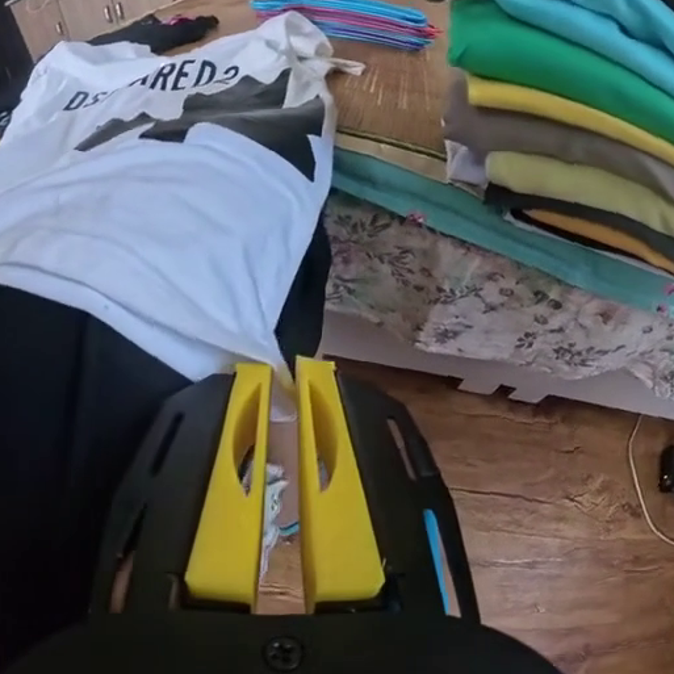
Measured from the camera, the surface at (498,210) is 36.0 centimeters away.
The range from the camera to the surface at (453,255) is 42.6 centimeters.
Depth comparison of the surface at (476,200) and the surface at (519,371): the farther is the surface at (519,371).
